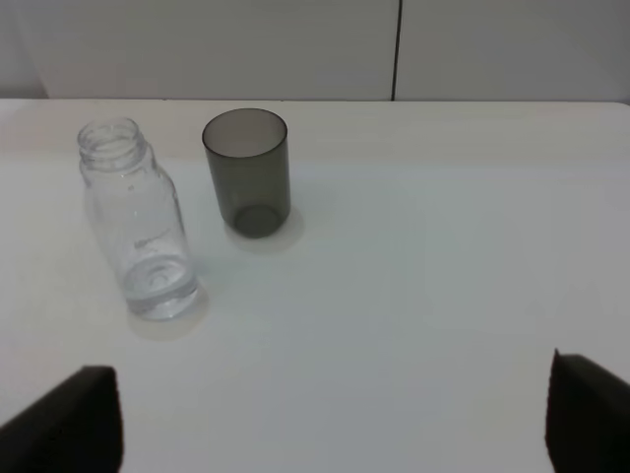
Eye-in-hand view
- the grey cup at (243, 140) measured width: 66 mm
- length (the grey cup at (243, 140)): 111 mm
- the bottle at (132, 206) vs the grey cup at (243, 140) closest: the bottle
